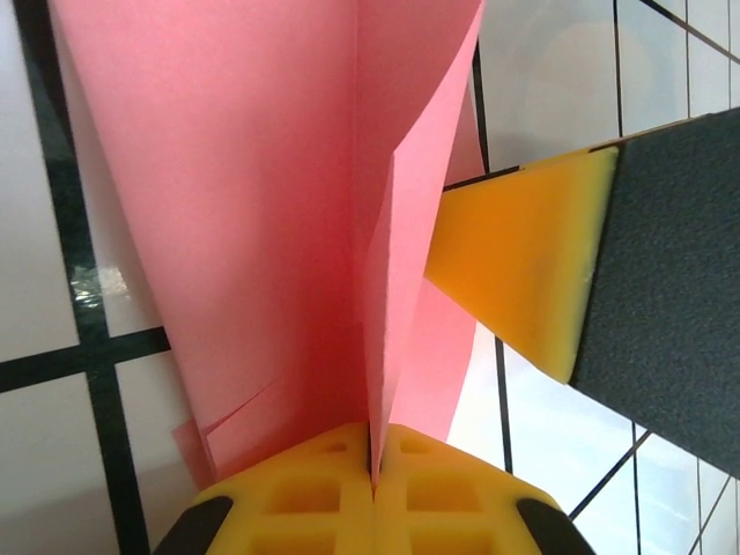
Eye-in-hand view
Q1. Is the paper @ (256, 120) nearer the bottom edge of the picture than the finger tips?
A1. no

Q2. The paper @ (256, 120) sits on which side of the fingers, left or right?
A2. left

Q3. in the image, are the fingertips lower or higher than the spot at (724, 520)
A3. higher

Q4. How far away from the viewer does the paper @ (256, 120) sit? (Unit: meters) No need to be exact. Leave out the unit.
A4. 0.08

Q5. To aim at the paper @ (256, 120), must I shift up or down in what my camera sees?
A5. up

